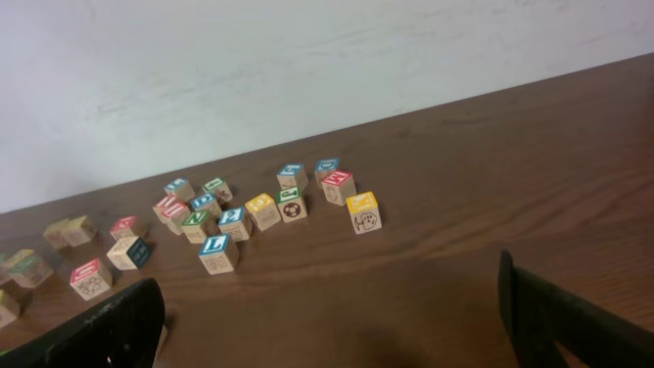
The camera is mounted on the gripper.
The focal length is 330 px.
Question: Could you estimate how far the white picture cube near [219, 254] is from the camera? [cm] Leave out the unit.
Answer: 35.3

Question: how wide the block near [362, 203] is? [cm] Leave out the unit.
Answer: 3.0

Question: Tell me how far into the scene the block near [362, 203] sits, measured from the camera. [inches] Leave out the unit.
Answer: 14.1

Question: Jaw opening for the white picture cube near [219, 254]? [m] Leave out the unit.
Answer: 0.041

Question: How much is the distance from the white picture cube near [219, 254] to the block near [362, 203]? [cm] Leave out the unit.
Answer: 16.2

